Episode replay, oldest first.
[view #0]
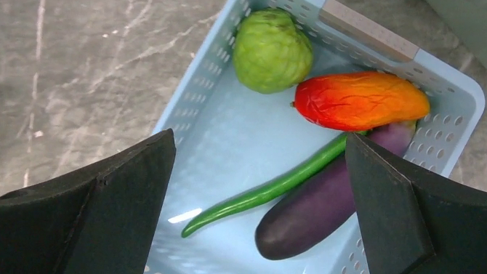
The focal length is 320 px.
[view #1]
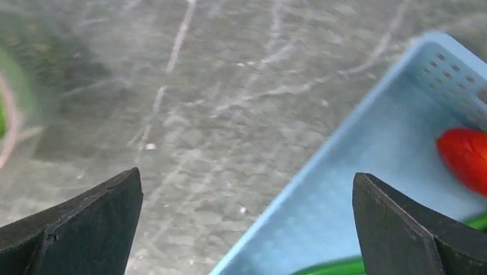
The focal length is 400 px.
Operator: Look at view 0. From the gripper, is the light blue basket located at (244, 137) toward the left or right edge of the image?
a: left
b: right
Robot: a: left
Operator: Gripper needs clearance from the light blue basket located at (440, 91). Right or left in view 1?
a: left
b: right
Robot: a: left
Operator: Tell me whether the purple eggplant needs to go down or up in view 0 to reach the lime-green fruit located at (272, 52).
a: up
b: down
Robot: a: up
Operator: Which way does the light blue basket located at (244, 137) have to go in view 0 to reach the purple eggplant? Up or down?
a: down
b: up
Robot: a: down
